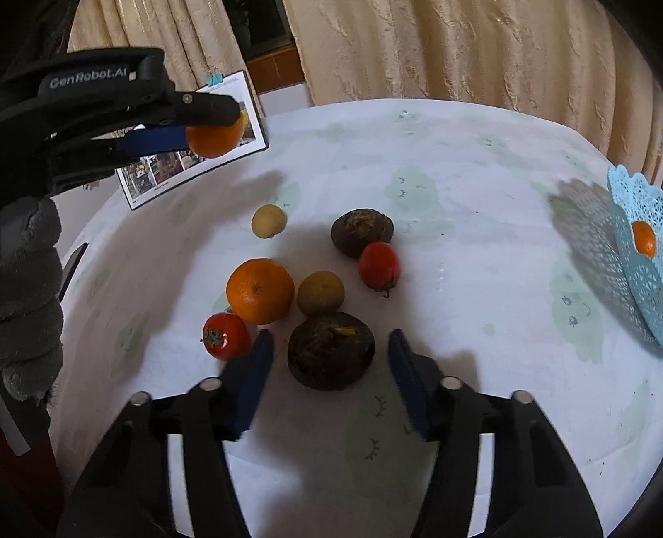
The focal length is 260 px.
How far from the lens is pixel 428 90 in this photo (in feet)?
1.688

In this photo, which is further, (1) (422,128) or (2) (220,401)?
(1) (422,128)

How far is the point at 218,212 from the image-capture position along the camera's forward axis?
25.8 centimetres

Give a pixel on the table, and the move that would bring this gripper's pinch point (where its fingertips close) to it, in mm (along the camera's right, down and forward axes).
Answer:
[456,174], offset (122, -130, 83)

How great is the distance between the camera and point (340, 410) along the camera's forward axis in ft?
0.362

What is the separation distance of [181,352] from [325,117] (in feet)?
1.297

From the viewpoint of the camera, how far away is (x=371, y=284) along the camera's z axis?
0.141 metres

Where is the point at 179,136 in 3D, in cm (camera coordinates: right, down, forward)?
(-9.4, -8.6, 12.4)

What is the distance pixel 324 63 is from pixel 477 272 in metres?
0.625

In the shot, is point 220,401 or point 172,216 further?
point 172,216

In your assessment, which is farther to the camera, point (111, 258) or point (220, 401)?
point (111, 258)

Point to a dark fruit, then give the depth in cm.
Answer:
(330, 350), 10.9 cm

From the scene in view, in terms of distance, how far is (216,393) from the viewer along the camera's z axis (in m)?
0.070

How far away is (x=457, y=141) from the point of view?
10.10 inches

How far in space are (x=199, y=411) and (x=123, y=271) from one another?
0.282m

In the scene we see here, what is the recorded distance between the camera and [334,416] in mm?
109

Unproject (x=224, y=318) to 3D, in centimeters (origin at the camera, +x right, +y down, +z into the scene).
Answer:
(-5.7, 2.6, 13.0)

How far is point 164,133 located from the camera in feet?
0.382

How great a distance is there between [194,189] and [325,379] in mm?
344
